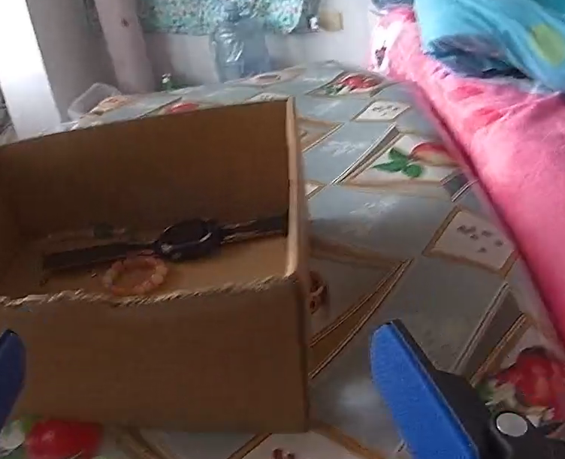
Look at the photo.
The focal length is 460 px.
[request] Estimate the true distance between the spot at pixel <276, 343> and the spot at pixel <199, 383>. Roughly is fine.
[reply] It's about 5 centimetres.
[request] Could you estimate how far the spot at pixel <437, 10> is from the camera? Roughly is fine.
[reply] 53 centimetres from the camera.
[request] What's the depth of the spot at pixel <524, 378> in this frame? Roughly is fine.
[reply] The depth is 21 centimetres.
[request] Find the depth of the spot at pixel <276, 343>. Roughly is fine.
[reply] Maybe 18 centimetres.
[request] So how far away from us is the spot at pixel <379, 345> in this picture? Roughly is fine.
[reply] The spot at pixel <379, 345> sits about 11 centimetres away.
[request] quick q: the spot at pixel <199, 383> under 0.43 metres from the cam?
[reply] yep
